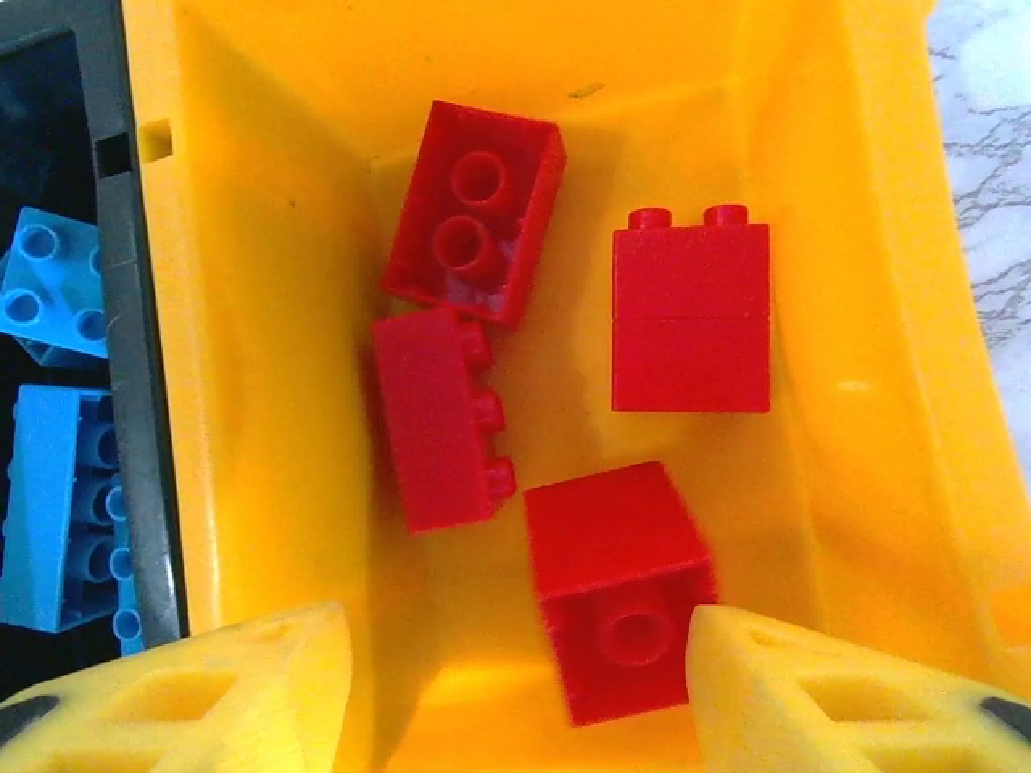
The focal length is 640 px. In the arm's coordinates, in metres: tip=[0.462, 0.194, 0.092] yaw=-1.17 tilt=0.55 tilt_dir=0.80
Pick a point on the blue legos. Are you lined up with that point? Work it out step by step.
Blue legos: pixel (57, 485)
Going straight down, the gripper lands at: (548, 600)
Gap right in the image ≈ -0.133 m
Gap up in the image ≈ 0.017 m
Image right, in the arm's axes = (cos(yaw), sin(yaw)) = (cos(-1.17), sin(-1.17)) = (0.390, -0.921)
Image up, in the arm's axes = (-sin(yaw), cos(yaw)) = (0.921, 0.390)
Move = gap right × image right + gap up × image up = -0.133 × (0.390, -0.921) + 0.017 × (0.921, 0.390) = (-0.036, 0.129) m
New position = tip + move = (0.462, 0.194) + (-0.036, 0.129) = (0.426, 0.323) m
Length of the move = √((-0.036)² + 0.129²) = 0.134 m
Lined up (within 0.02 m)? 0.134 ≥ 0.02, so no
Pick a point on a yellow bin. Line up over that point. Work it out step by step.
Yellow bin: pixel (870, 405)
Going straight down, the gripper lands at: (548, 600)
Gap right in the image ≈ 0.053 m
Gap up in the image ≈ 0.034 m
Image right, in the arm's axes = (cos(yaw), sin(yaw)) = (cos(-1.17), sin(-1.17)) = (0.390, -0.921)
Image up, in the arm's axes = (-sin(yaw), cos(yaw)) = (0.921, 0.390)
Move = gap right × image right + gap up × image up = 0.053 × (0.390, -0.921) + 0.034 × (0.921, 0.390) = (0.052, -0.036) m
New position = tip + move = (0.462, 0.194) + (0.052, -0.036) = (0.514, 0.158) m
Length of the move = √(0.052² + (-0.036)²) = 0.063 m
Lined up already (within 0.02 m)? 0.063 ≥ 0.02, so no
